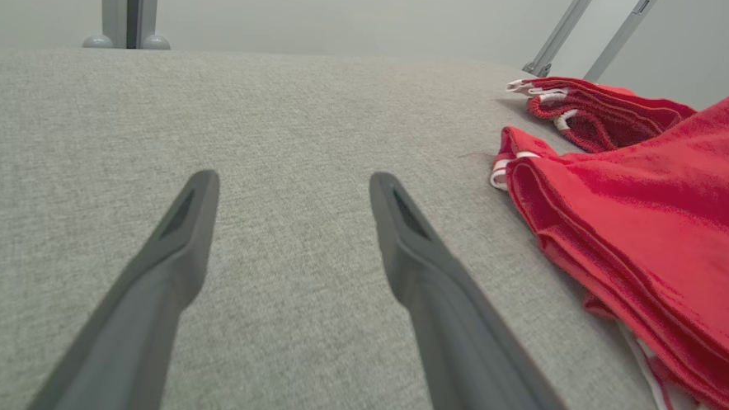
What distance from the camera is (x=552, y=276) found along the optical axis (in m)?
0.22

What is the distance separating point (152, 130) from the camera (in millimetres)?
188

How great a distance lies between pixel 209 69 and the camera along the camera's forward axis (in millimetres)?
260

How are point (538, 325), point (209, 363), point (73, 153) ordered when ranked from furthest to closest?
point (538, 325)
point (73, 153)
point (209, 363)

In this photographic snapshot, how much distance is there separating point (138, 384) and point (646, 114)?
1.227 ft

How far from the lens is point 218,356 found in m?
0.12

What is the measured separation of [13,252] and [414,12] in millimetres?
784

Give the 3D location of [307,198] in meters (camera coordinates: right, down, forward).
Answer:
(-0.027, -0.003, 0.190)

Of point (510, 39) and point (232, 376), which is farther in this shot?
point (510, 39)

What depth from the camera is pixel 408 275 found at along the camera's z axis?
8.3 cm

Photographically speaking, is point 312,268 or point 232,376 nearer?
point 232,376

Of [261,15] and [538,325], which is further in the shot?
[261,15]

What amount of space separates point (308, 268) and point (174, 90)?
14.6cm

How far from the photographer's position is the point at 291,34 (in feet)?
2.13

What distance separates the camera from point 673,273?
216 millimetres

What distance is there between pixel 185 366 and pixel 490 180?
0.20 meters

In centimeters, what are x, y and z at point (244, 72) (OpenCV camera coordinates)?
(-8.6, -9.6, 27.6)

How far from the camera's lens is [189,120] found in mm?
205

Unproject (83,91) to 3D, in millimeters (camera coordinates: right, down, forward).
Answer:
(-155, -62, 197)

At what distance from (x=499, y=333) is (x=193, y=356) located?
0.09 meters

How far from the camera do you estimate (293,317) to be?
0.474 ft

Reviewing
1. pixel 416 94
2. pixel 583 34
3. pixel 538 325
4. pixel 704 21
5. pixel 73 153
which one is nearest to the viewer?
pixel 73 153

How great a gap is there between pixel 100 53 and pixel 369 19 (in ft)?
1.87
